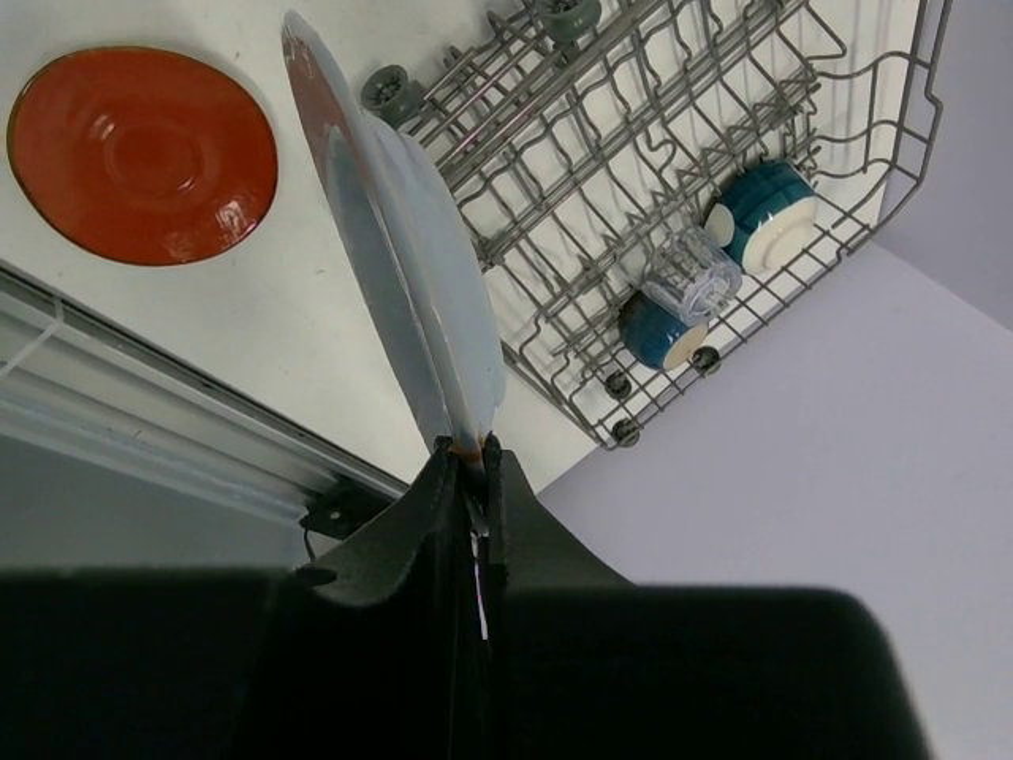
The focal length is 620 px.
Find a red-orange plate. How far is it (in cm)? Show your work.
Pixel: (143, 151)
Edges: (142, 48), (142, 263)
Size in the image = 263 - 48 = 215 px
True size: about 11.3 cm
Distance = focal length * true size / size in the image = 620 * 11.3 / 215 = 32.6 cm
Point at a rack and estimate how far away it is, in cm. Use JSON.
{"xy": [567, 146], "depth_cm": 46.8}
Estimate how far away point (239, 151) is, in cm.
33.3
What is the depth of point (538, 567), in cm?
7.9
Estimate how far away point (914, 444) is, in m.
0.781
